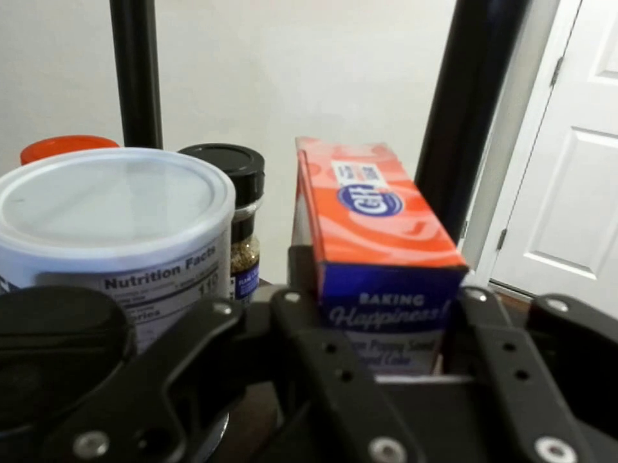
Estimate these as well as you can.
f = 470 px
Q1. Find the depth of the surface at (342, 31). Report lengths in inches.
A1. 32.2

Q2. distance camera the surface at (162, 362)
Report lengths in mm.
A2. 96

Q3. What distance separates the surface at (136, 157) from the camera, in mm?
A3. 228

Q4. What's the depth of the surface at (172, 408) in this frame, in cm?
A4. 8.8

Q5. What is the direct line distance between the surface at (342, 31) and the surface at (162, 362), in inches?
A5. 32.1

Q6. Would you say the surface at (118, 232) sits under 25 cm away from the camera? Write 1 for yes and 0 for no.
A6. 1

